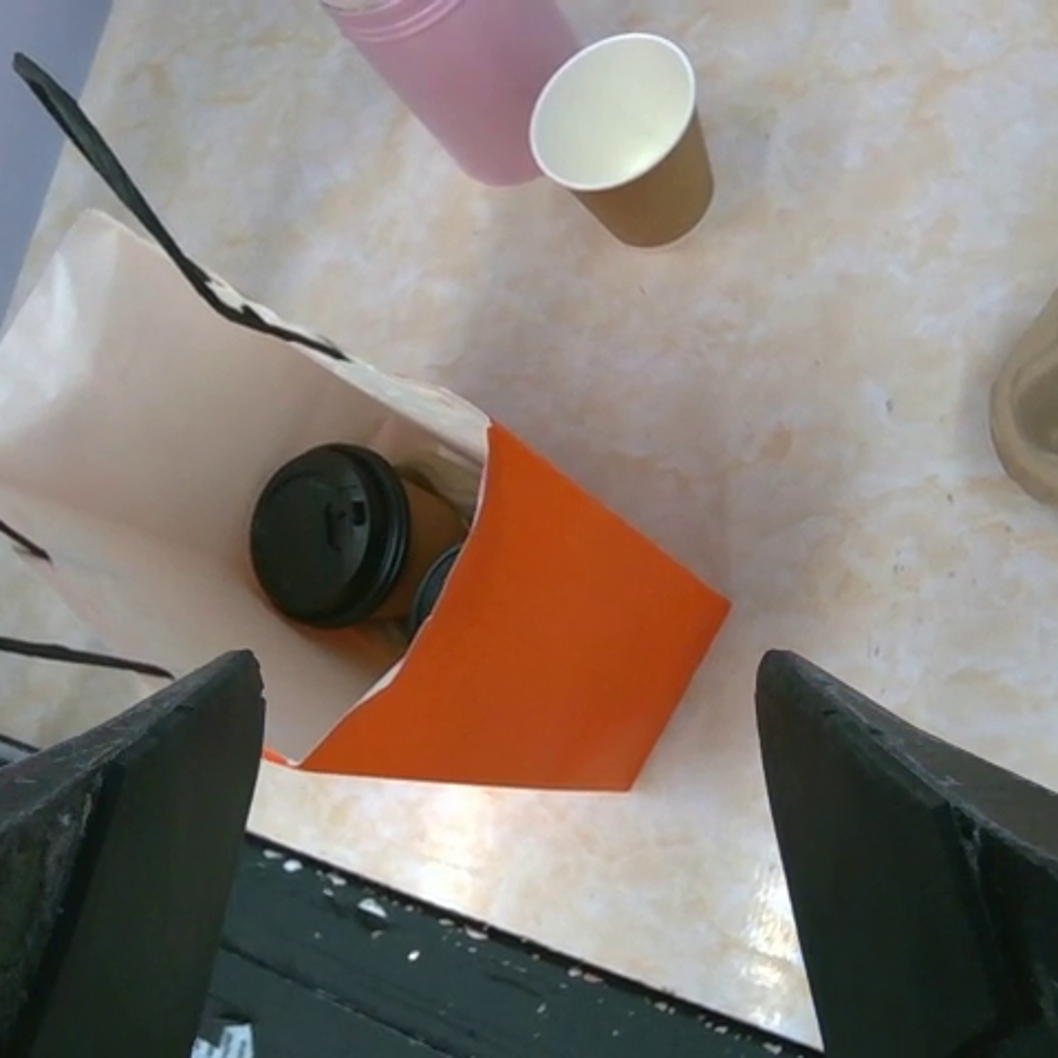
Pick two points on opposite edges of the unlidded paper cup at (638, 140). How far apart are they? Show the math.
Actual span ≈ 8.4 cm
Edges: (536, 159), (698, 130)
Span in the image = √((698 − 536)² + (159 − 130)²) = 165 px
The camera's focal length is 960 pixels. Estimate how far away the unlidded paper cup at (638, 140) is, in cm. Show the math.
Distance from the camera = focal length × actual span / span in the image = 960 × 8.4 / 165 = 48.9 cm
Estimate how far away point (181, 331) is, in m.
0.40
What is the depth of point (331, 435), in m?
0.49
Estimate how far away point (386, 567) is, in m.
0.44
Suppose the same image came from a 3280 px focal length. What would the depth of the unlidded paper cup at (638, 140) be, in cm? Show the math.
Distance from the camera = focal length × actual span / span in the image = 3280 × 8.4 / 165 = 167.0 cm
